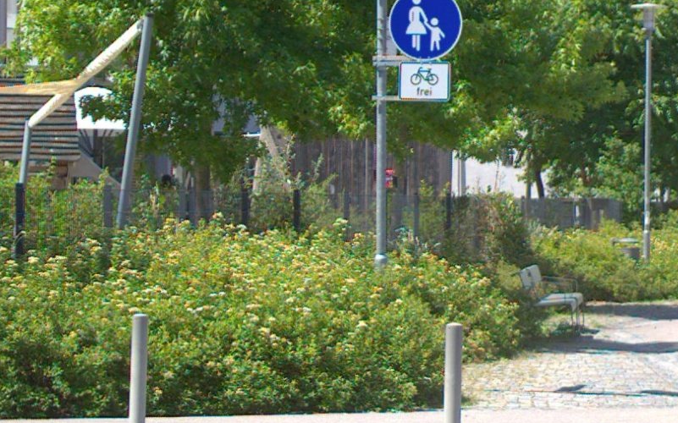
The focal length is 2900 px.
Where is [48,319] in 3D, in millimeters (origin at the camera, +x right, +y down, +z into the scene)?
(-1993, 737, 19942)

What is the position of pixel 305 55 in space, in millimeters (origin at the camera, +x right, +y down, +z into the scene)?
(-359, -1631, 30567)

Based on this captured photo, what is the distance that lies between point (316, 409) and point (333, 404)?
0.43 ft

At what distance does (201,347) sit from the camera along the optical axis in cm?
2037

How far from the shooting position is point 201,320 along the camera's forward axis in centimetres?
2059

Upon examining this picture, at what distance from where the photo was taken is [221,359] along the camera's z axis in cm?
2047

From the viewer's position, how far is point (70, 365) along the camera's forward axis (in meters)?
19.8

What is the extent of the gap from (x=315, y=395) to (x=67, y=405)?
1.88 meters

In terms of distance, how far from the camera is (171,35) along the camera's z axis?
26.9 metres

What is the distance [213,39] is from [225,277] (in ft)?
25.1

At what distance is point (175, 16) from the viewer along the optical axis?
99.6ft

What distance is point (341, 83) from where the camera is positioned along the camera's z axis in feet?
99.5

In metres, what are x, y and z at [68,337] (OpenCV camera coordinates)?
(-1.85, 0.85, 19.83)

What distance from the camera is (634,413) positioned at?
20.6m

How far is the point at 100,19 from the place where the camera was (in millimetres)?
29847

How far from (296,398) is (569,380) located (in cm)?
489
